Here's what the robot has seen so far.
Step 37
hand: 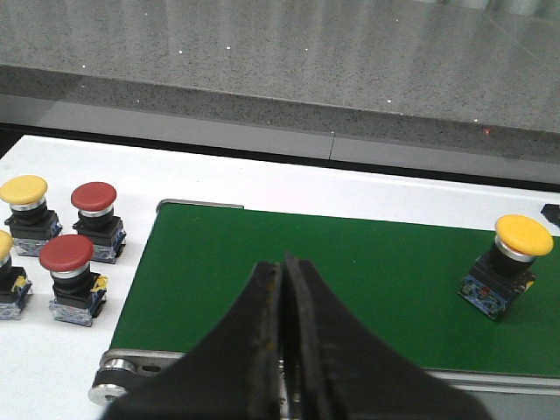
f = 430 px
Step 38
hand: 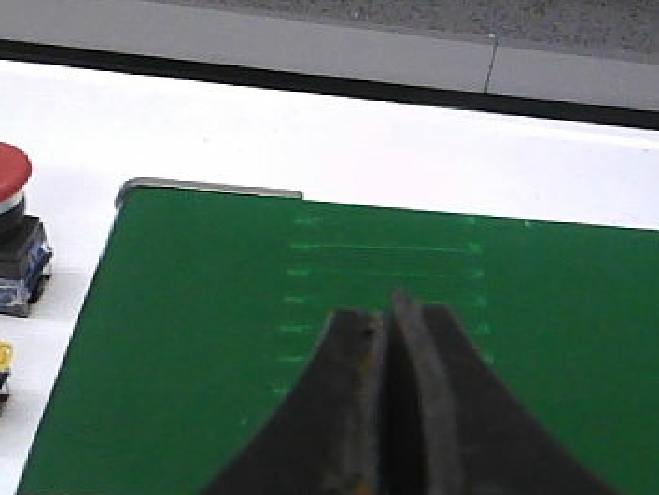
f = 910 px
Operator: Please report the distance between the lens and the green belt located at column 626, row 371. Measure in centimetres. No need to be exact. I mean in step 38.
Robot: 34
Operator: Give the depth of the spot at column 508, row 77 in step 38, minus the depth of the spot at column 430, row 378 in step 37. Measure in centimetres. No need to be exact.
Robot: 51
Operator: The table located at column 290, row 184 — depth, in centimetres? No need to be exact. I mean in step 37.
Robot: 56
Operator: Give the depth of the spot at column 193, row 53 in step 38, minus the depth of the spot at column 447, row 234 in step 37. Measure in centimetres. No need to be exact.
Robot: 19
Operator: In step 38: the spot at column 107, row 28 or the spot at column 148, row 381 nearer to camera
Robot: spot at column 148, row 381
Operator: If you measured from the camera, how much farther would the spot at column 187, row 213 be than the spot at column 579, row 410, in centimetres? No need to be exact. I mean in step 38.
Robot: 6
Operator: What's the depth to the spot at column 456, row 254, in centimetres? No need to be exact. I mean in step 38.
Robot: 38
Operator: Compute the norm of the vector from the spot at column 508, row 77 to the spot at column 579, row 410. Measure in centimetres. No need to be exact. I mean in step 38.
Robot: 30
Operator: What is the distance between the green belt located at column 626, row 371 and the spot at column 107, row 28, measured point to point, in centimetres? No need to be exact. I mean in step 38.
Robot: 39
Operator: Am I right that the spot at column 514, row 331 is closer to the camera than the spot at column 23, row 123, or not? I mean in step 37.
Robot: yes
